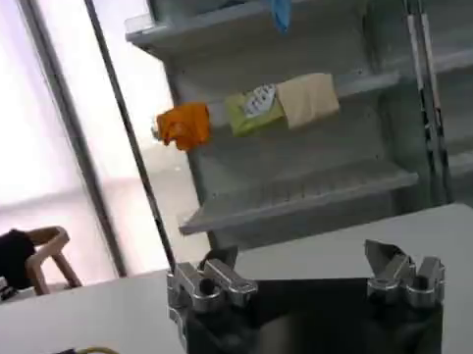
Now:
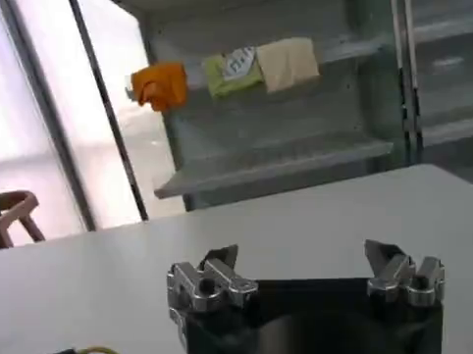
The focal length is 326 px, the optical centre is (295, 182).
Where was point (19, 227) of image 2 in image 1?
[50, 263]
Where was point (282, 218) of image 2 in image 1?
[309, 264]
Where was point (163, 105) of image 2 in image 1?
[187, 144]
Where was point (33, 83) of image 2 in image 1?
[68, 125]
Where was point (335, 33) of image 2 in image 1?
[353, 66]
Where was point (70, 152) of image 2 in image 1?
[99, 189]
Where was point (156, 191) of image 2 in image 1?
[180, 227]
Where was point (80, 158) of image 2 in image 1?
[109, 194]
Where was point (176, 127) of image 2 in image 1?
[199, 164]
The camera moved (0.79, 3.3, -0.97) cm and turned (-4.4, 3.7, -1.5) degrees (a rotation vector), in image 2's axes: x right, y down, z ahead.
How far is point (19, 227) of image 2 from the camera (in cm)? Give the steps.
In image 1: (50, 263)
Lens distortion: small
Without the rotation = (50, 263) rotated by (4.4, -3.7, 1.5) degrees = (18, 233)
Shift in y = 233 − 227 = 6 px, too small to triangulate
Depth ≈ 186.4 cm
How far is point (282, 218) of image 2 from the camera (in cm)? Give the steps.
In image 1: (309, 264)
Lens distortion: small
Without the rotation = (309, 264) rotated by (4.4, -3.7, 1.5) degrees = (286, 238)
Shift in y = 238 − 218 = 20 px
Pixels from centre = 238 − 182 = 56 px
Depth = (focal length × move down − pixels from centre × move ahead) ÷ shift = (326 × 3.3 − 56 × (-0.97)) ÷ 20 = (1075.8 − (-54.32)) ÷ 20 = 1130.12 ÷ 20 = 56.5 cm
